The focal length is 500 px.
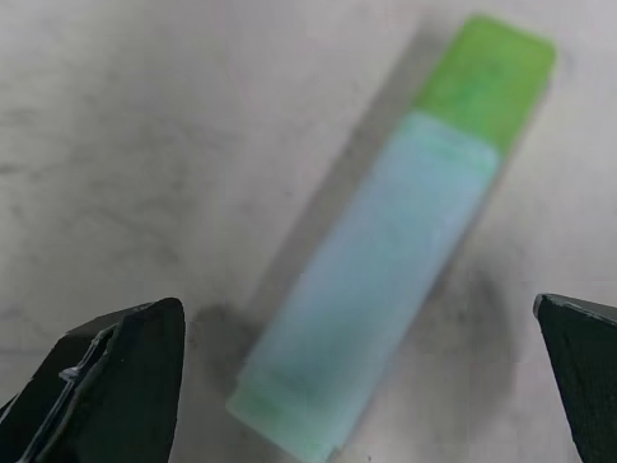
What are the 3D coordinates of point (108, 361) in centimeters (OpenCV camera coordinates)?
(-2.8, 1.8, 6.8)

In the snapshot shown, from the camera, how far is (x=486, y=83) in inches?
4.89

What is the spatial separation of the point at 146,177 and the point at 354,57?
0.206 feet

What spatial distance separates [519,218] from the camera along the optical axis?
4.57 inches

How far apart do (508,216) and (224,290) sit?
66 mm

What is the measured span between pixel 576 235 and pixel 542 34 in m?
0.058

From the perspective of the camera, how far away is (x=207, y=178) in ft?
0.396

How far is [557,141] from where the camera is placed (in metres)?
0.125

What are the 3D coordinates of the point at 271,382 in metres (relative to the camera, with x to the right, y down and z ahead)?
(-0.007, 0.030, 0.097)

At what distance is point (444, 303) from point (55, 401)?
0.076 meters

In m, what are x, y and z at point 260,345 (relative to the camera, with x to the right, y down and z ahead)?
(-0.010, 0.023, 0.102)

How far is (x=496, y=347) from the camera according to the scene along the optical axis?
104mm

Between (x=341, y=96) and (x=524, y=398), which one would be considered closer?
(x=524, y=398)

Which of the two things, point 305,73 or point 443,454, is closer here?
point 443,454

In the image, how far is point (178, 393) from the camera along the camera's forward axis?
0.309ft

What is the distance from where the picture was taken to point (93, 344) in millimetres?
72

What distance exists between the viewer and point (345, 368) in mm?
99

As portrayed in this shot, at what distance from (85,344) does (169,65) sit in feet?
0.289

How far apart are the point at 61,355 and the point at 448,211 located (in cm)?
8.2

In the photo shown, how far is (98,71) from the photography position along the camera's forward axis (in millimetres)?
134

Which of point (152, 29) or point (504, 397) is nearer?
point (504, 397)
